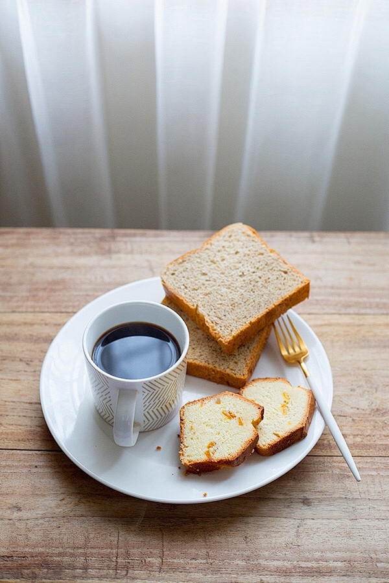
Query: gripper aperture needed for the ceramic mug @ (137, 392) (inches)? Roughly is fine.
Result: 3 inches
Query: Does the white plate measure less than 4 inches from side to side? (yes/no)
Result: No
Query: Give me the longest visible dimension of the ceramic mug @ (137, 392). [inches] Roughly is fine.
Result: 5 inches
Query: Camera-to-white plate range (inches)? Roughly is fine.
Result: 26 inches
